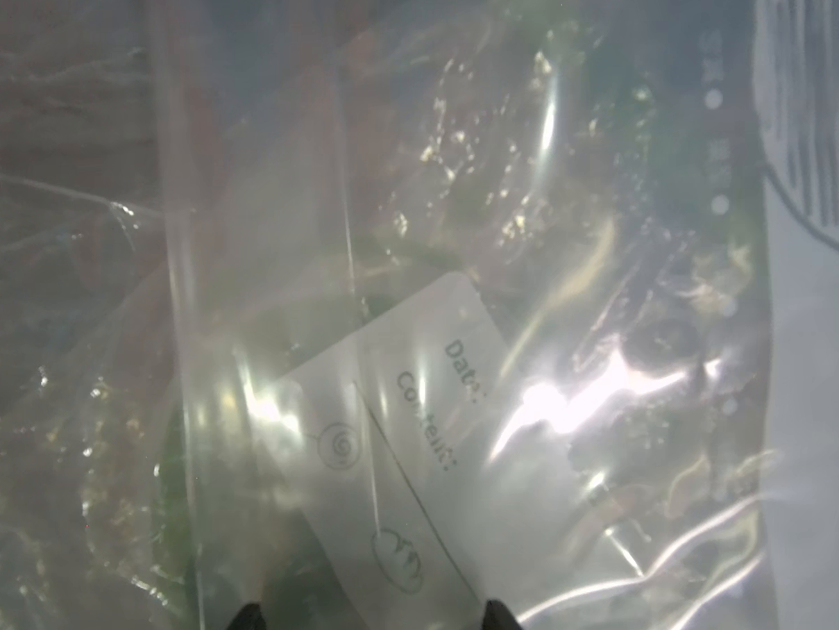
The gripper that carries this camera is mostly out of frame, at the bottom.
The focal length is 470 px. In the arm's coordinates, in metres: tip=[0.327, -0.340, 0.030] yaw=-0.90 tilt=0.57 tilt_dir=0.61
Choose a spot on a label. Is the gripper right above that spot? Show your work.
Label: pixel (434, 514)
Spot straight below the gripper: (375, 612)
Offset right in the image ≈ 0.013 m
Offset up in the image ≈ 0.019 m
Image right, in the arm's axes = (cos(yaw), sin(yaw)) = (cos(-0.90), sin(-0.90)) = (0.622, -0.783)
Image up, in the arm's axes = (-sin(yaw), cos(yaw)) = (0.783, 0.622)
Move = offset right * image right + offset up * image up = 0.013 * (0.622, -0.783) + 0.019 * (0.783, 0.622) = (0.023, 0.002) m
New position = tip + move = (0.327, -0.340) + (0.023, 0.002) = (0.350, -0.338) m
Distance to move = sqrt(0.023^2 + 0.002^2) = 0.023 m
Lined up (within 0.02 m)? 0.023 >= 0.02, so no
